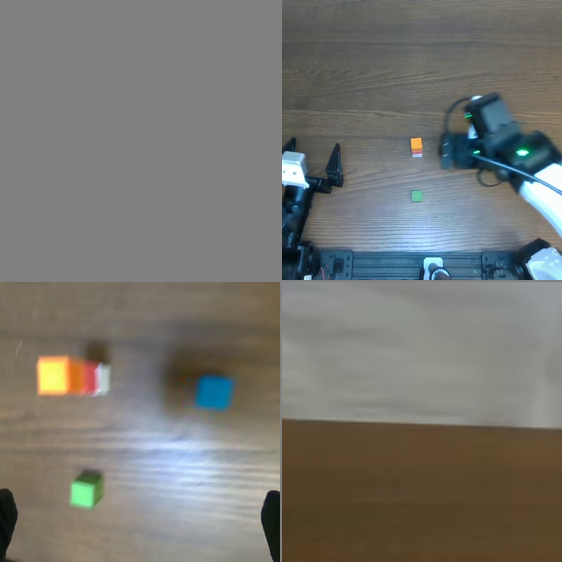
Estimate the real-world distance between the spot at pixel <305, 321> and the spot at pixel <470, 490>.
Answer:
approximately 9.1 inches
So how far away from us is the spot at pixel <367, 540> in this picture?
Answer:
approximately 17.2 inches
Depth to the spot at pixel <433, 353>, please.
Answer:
approximately 24.7 inches
